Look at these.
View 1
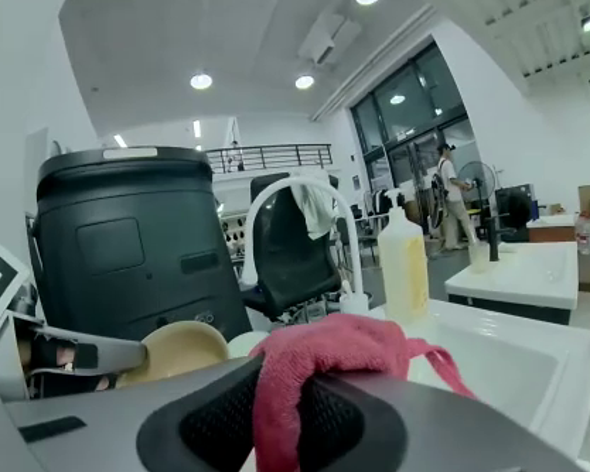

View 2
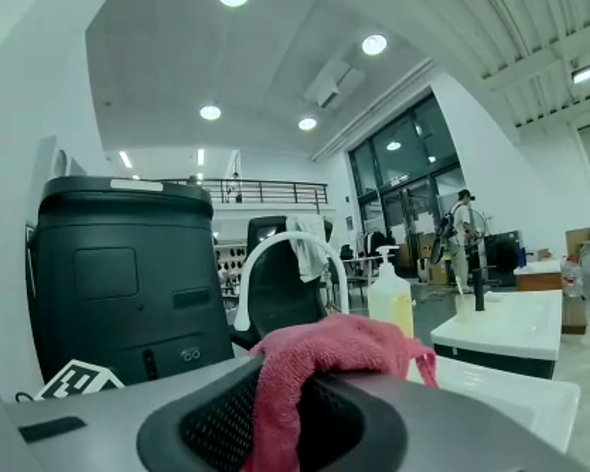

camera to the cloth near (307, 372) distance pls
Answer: 7.8 centimeters
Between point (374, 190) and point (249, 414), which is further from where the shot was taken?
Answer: Point (374, 190)
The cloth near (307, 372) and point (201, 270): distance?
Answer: 60.3 centimeters
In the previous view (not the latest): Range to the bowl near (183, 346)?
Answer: 18.8 centimeters
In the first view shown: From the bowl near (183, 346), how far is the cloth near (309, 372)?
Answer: 17.5 centimeters
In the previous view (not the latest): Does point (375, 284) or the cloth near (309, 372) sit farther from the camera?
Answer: Point (375, 284)
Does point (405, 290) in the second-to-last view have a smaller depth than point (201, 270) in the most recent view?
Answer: Yes
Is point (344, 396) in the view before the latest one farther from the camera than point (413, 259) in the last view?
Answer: No
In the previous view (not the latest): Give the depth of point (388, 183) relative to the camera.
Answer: 588.2 centimeters
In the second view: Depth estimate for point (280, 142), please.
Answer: 668.2 centimeters
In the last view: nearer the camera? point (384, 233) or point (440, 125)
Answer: Point (440, 125)
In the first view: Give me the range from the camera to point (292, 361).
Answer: 7.9 centimeters
